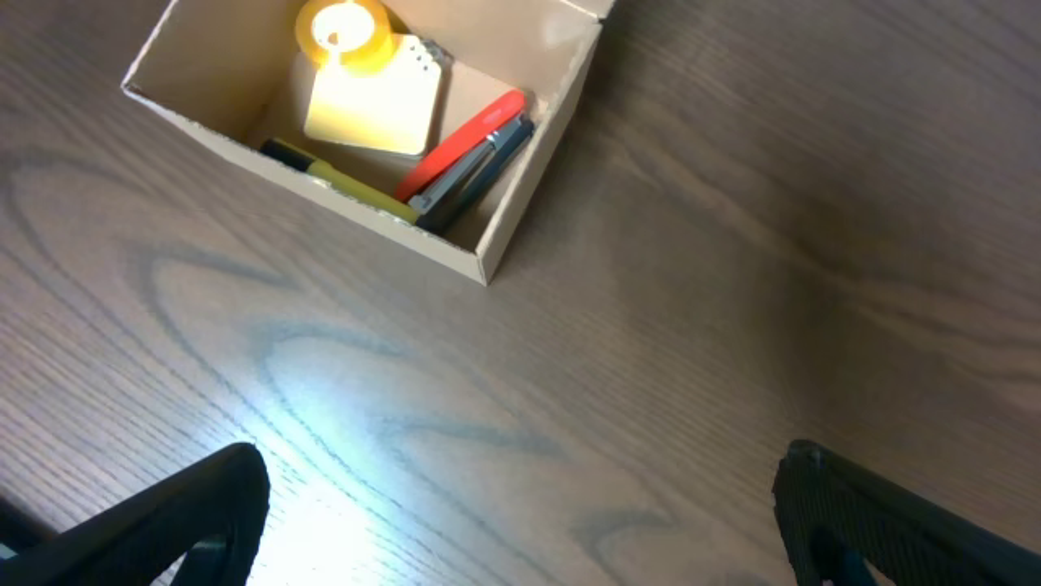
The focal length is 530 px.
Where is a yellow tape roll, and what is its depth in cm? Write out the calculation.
Position in the image: (345, 38)
Edge pixels: (296, 37), (394, 37)
Span in pixels = 394 − 296 = 98 px
Real span ≈ 6.0 cm
Depth = focal length × real span ÷ span in pixels = 530 × 6.0 ÷ 98 = 32.4 cm
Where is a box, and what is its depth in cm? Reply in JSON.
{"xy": [218, 70], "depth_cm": 29.5}
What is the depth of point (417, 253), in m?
0.340
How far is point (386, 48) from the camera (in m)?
0.334
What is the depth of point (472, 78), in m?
0.352
